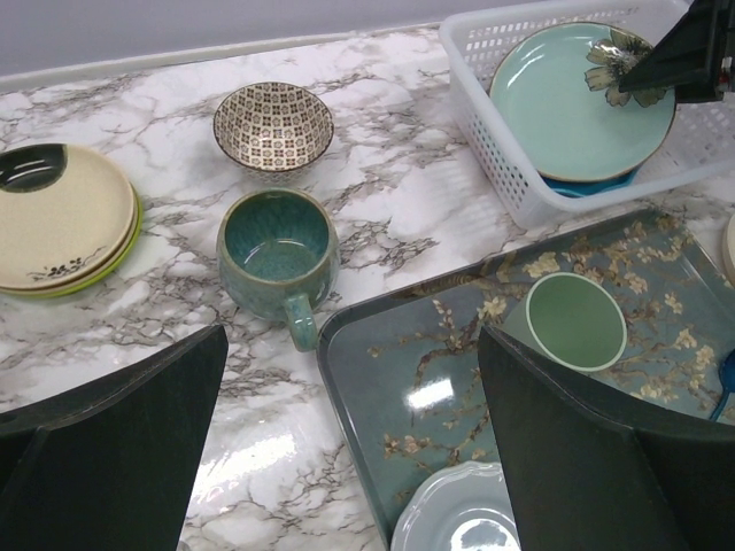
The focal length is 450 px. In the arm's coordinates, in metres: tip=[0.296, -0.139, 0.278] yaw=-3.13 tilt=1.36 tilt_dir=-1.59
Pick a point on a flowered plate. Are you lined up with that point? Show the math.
Flowered plate: pixel (399, 350)
Where the gripper would land, going straight down: (324, 447)
Gap right in the image ≈ 0.065 m
Gap up in the image ≈ 0.084 m
Image right, in the arm's axes = (cos(yaw), sin(yaw)) = (cos(-3.13), sin(-3.13)) = (-1.000, -0.012)
Image up, in the arm's axes = (-sin(yaw), cos(yaw)) = (0.012, -1.000)
Move = gap right · image right + gap up · image up = 0.065 · (-1.000, -0.012) + 0.084 · (0.012, -1.000) = (-0.064, -0.085) m
Goal = tip + move = (0.296, -0.139) + (-0.064, -0.085) = (0.232, -0.224) m
Distance to move = √((-0.064)² + (-0.085)²) = 0.106 m
Lined up (within 0.02 m)? 0.106 ≥ 0.02, so no
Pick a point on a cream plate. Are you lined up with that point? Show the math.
Cream plate: pixel (67, 201)
Where the gripper would land, going straight down: (324, 447)
Gap right in the image ≈ -0.254 m
Gap up in the image ≈ 0.213 m
Image right, in the arm's axes = (cos(yaw), sin(yaw)) = (cos(-3.13), sin(-3.13)) = (-1.000, -0.012)
Image up, in the arm's axes = (-sin(yaw), cos(yaw)) = (0.012, -1.000)
Move = gap right · image right + gap up · image up = -0.254 · (-1.000, -0.012) + 0.213 · (0.012, -1.000) = (0.257, -0.210) m
Goal = tip + move = (0.296, -0.139) + (0.257, -0.210) = (0.553, -0.349) m
Distance to move = √(0.257² + (-0.210)²) = 0.332 m
Lined up (within 0.02 m)? 0.332 ≥ 0.02, so no
